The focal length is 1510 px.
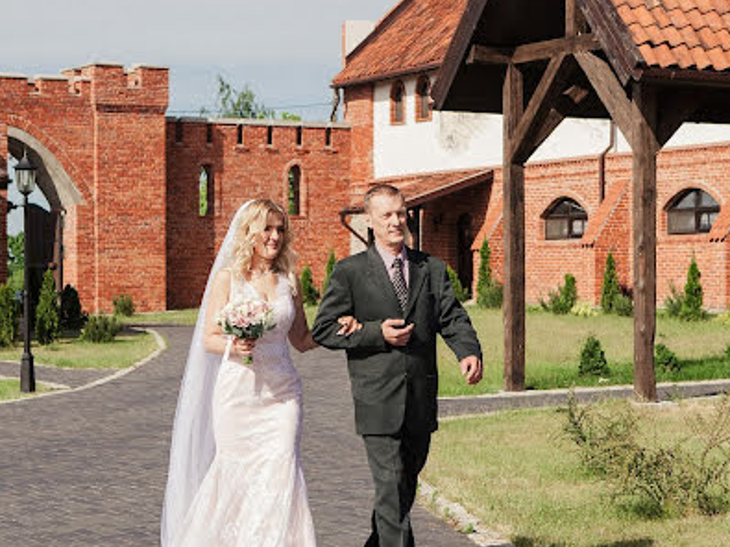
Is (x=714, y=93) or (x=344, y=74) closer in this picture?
(x=714, y=93)

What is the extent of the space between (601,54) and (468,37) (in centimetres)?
178

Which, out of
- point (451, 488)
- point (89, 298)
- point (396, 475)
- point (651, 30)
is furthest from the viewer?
point (89, 298)

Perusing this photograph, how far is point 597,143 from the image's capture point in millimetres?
35296

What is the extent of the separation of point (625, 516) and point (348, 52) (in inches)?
1523

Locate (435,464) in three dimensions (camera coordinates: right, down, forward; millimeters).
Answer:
(523, 1422, 11221)

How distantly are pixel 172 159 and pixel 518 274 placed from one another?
26731mm

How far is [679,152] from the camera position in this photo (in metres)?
32.8

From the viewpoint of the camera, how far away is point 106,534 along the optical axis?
8.82 metres

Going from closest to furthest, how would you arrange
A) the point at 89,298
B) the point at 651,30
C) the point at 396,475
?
1. the point at 396,475
2. the point at 651,30
3. the point at 89,298

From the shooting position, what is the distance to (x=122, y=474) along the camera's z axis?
11.3 m

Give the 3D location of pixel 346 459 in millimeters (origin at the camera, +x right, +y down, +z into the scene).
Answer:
(-147, 1478, 12016)

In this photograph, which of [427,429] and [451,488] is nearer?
[427,429]

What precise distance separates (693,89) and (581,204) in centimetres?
2095

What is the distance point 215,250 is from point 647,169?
2912 centimetres

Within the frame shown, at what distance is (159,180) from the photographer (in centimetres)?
4082

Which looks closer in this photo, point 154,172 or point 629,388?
point 629,388

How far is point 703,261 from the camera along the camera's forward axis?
1242 inches

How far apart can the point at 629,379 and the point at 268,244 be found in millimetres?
10876

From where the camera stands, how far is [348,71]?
150ft

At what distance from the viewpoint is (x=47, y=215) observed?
3216 centimetres

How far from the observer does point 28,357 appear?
17827mm

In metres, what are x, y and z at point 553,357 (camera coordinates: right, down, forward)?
(2.75, 1.23, 21.97)
